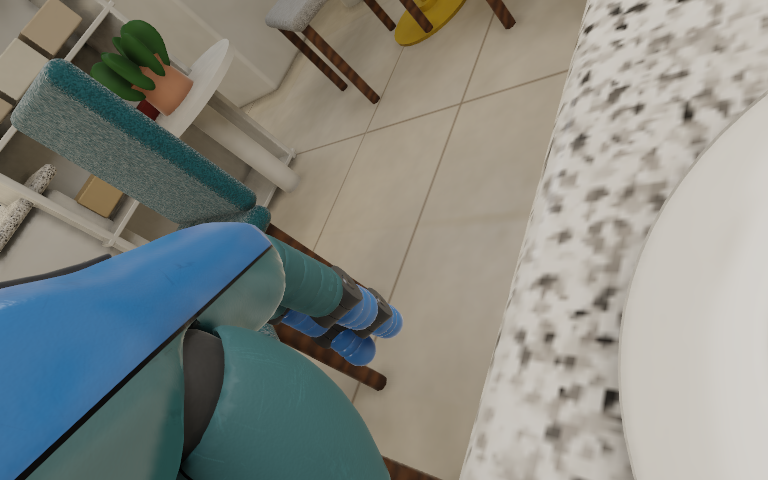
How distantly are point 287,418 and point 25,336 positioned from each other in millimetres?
38

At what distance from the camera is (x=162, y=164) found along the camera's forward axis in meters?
1.132

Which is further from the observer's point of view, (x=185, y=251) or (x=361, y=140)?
(x=361, y=140)

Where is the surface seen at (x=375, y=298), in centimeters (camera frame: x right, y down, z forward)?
(-0.3, 2.2, 19.1)

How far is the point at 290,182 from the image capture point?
228.3 cm

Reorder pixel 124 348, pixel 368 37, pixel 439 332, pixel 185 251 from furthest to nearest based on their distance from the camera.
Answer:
pixel 368 37 → pixel 439 332 → pixel 185 251 → pixel 124 348

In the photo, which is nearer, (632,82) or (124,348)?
(124,348)

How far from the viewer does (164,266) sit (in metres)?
0.091

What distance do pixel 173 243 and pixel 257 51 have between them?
332.9cm

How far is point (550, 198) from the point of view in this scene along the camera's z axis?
0.258m

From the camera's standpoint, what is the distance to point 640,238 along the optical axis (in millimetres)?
212

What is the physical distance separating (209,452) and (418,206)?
1.559 m

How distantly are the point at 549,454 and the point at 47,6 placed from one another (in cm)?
232.4

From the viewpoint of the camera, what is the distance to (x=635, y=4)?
0.948 ft

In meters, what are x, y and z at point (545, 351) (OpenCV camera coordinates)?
(0.068, 0.047, 0.215)

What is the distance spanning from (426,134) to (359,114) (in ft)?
1.817

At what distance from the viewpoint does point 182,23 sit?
295.4 cm

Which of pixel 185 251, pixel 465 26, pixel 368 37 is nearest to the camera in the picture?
pixel 185 251

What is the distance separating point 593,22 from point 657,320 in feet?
0.691

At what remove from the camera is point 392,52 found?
2.375 metres

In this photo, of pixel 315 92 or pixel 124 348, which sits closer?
pixel 124 348

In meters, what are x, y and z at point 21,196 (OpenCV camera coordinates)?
(-1.248, -0.150, 1.748)

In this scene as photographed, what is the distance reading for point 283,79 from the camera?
10.721 feet
